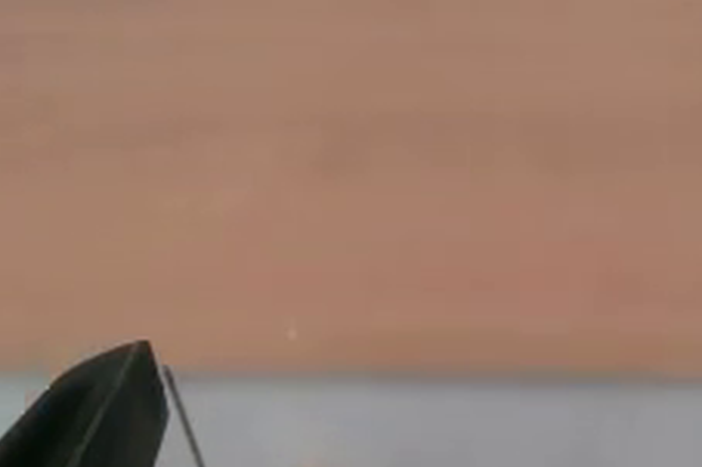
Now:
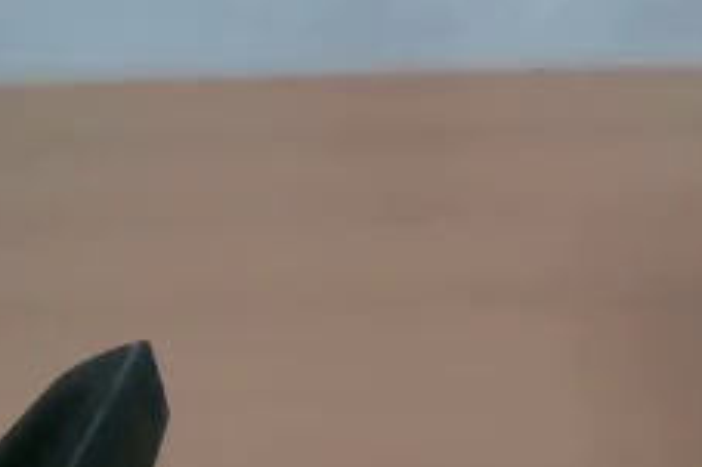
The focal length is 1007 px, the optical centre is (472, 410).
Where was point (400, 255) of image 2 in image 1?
out of view
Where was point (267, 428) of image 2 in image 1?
[262, 65]
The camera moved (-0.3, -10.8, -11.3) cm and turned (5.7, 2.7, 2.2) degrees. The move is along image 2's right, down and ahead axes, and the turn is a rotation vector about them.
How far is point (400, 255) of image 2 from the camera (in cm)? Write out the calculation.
Match in image 1: out of view, so can't triangulate
Depth by eye ≈ 66.2 cm
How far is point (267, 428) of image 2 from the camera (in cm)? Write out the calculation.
Match in image 1: (262, 65)
Lens distortion: small
Corrected for the turn = (262, 65) rotated by (-5.7, -2.7, -2.2) degrees = (208, 179)
Disparity in y = 179 - 428 = -249 px
Pixels from centre = 179 - 410 = -231 px
Depth = (focal length · move down - pixels from centre · move ahead) / disparity = (1007 · (-10.8) - (-231) · (-11.3)) / (-249) = (-10875.6 - 2610.3) / (-249) = -13485.9 / (-249) = 54.2 cm
